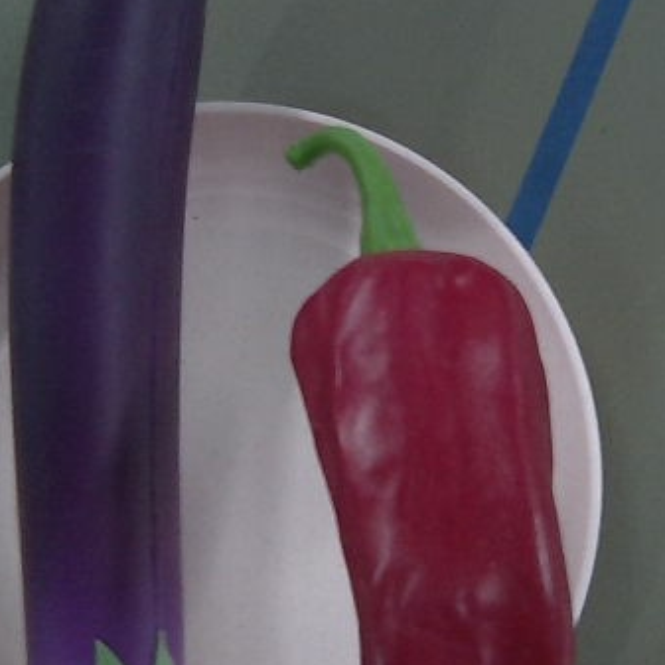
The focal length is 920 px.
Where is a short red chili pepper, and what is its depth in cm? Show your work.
Location: (417, 364)
Opposite edges: (334, 500), (551, 457)
Size in pixels = √((551 - 334)² + (500 - 457)²) = 221 px
Physical size ≈ 3.0 cm
Depth = focal length · physical size / size in pixels = 920 · 3.0 / 221 = 12.5 cm
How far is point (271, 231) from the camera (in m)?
0.27
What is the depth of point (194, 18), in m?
0.22
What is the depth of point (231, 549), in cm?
25.9
